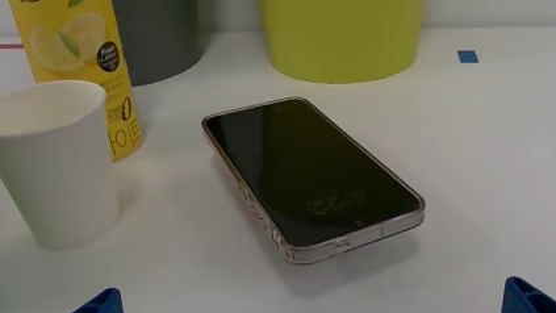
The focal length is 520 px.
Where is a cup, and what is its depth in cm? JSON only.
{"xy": [55, 157], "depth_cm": 26.8}
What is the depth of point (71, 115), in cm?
31.0
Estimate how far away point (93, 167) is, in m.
0.292
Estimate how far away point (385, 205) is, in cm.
26.4
